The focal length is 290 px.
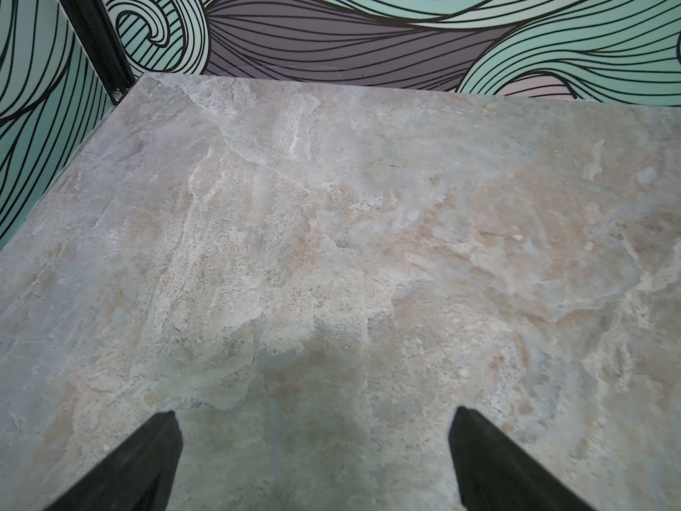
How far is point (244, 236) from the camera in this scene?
219mm

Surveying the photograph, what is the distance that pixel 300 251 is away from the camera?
216 mm

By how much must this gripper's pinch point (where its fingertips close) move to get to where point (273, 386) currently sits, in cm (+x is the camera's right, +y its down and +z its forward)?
(-3.0, 1.9, 6.7)

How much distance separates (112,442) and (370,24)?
43.2 centimetres

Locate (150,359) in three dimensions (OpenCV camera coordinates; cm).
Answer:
(-11.6, 5.9, 16.2)

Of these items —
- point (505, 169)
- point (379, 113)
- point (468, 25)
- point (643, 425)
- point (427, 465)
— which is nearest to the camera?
point (427, 465)

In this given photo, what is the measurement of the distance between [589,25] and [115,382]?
1.825 ft

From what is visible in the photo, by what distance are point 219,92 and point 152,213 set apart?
0.182 metres

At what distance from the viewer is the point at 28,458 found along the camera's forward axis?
129mm

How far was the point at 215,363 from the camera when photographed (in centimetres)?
16.5

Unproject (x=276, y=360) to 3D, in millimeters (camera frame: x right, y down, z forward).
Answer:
(-39, 60, 170)

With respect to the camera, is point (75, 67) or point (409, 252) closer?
point (409, 252)

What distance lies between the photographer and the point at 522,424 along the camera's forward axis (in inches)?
6.54

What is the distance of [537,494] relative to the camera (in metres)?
0.065

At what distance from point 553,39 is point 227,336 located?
470mm

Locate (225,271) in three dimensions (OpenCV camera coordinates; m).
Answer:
(-0.084, 0.011, 0.200)

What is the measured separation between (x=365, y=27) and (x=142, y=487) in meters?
0.425

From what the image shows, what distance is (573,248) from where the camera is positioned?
9.55 inches

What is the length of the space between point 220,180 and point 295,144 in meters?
0.084

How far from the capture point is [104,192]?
0.229m

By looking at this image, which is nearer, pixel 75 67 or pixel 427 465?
pixel 427 465

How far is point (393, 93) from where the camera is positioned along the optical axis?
1.167 ft

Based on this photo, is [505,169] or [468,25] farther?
[468,25]

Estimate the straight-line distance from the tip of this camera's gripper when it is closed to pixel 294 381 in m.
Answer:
0.075

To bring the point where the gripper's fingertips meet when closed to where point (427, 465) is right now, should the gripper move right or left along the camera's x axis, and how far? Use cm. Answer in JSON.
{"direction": "right", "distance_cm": 5.3}

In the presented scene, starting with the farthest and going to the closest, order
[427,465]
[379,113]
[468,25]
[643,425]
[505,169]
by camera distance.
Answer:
[468,25], [379,113], [505,169], [643,425], [427,465]

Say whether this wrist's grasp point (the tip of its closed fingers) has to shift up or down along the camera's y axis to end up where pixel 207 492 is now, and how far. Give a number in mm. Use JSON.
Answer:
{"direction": "down", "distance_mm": 56}
